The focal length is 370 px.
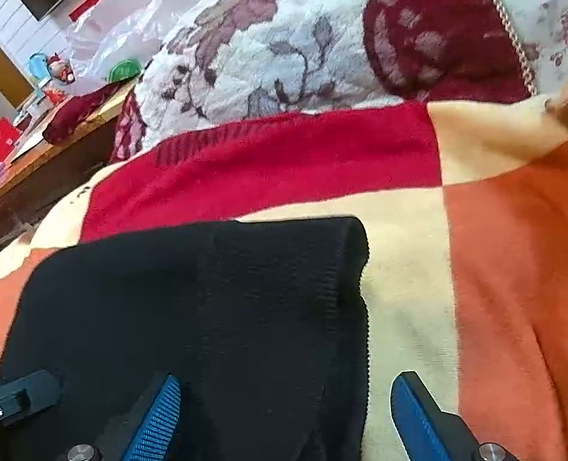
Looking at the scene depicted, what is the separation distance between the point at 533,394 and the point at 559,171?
12.3 centimetres

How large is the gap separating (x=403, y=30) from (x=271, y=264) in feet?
0.953

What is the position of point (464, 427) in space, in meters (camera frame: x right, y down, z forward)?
(0.047, 0.049, 0.077)

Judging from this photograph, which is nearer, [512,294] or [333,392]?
[333,392]

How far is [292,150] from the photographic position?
0.275 metres

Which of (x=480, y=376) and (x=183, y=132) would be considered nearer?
(x=480, y=376)

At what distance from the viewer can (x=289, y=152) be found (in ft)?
0.904

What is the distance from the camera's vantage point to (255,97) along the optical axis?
373mm

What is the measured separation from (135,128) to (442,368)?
45.5cm

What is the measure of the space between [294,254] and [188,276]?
0.140 ft

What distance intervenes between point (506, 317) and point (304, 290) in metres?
0.101

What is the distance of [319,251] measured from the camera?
0.388ft

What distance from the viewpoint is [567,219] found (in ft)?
0.511

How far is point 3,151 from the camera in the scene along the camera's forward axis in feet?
4.440

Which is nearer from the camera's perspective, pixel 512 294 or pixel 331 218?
pixel 331 218

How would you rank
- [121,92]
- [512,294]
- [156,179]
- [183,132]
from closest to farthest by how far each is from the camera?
[512,294]
[156,179]
[183,132]
[121,92]

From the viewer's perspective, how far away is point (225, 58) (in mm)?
379

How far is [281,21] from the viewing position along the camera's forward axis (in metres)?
0.349

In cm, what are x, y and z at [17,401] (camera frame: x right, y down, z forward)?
(-12.8, 7.6, 13.0)

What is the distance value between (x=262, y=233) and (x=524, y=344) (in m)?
0.125

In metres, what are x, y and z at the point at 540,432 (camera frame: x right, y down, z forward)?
(0.108, 0.079, 0.110)

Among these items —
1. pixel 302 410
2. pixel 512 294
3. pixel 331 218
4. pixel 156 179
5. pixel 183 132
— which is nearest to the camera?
pixel 302 410

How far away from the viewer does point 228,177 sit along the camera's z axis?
28.9 cm
